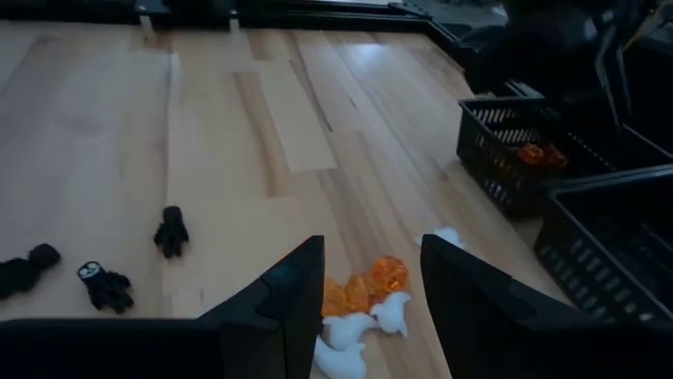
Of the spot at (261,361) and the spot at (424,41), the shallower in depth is the spot at (261,361).
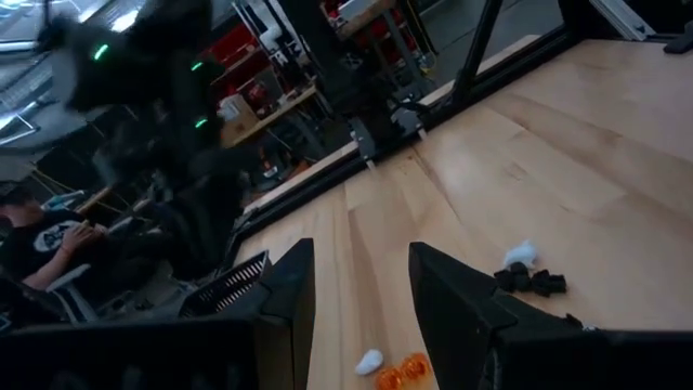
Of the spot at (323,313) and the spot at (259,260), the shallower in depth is the spot at (323,313).
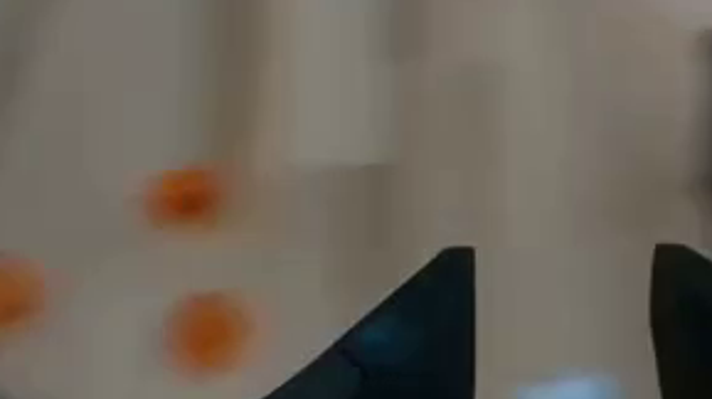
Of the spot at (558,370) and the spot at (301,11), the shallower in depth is the spot at (558,370).
